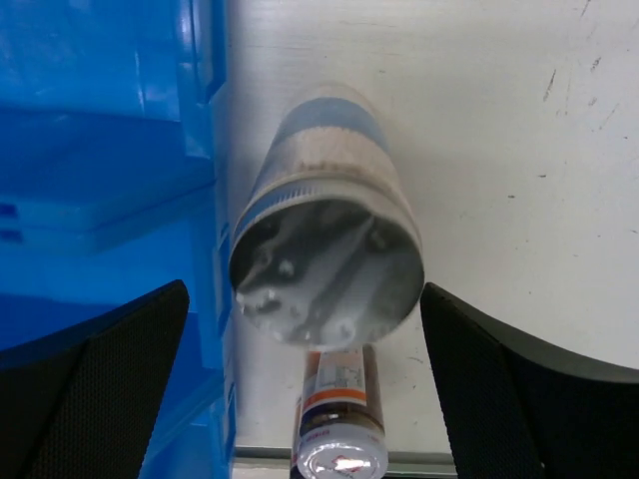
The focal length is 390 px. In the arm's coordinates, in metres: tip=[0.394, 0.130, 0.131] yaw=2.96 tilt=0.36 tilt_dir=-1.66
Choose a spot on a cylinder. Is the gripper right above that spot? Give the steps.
Cylinder: pixel (326, 266)
Going straight down, the gripper lands at: (303, 288)
Error right in the picture ≈ 0.010 m
Error up in the picture ≈ 0.030 m
Picture right, in the arm's axes = (cos(yaw), sin(yaw)) = (cos(2.96), sin(2.96)) = (-0.984, 0.181)
Picture up, in the arm's axes = (-sin(yaw), cos(yaw)) = (-0.181, -0.984)
Move = error right × picture right + error up × picture up = 0.010 × (-0.984, 0.181) + 0.030 × (-0.181, -0.984) = (-0.015, -0.028) m
Target = tip + move = (0.394, 0.130) + (-0.015, -0.028) = (0.379, 0.102) m
Length of the move = √((-0.015)² + (-0.028)²) = 0.032 m
Lined up (within 0.02 m)? 0.032 ≥ 0.02, so no
